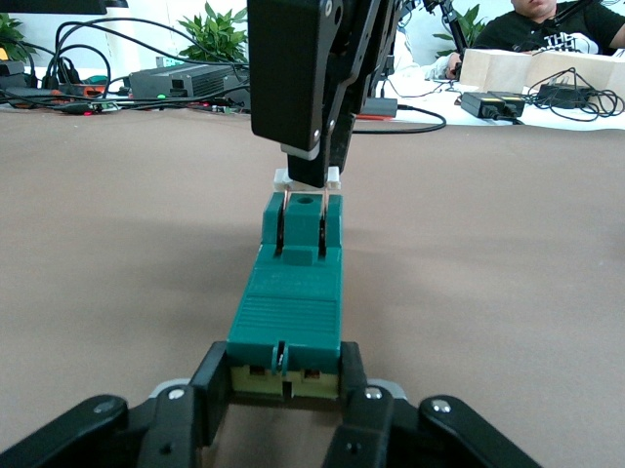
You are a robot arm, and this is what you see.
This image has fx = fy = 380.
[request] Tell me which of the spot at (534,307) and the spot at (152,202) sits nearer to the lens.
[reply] spot at (534,307)
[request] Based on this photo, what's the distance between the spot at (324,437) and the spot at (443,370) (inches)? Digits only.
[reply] 2.4
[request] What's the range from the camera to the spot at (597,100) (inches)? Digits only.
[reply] 28.4
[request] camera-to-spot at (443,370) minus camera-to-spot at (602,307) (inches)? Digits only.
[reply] -1.5
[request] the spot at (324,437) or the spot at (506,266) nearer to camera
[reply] spot at (324,437)
